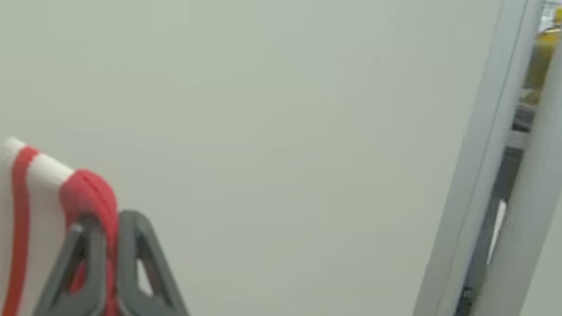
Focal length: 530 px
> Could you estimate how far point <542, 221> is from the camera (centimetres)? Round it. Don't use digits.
Fifty-four centimetres.
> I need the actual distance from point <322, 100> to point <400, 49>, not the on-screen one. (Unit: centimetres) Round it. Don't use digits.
Eight centimetres.
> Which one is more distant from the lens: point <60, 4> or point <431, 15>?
Point <60, 4>.
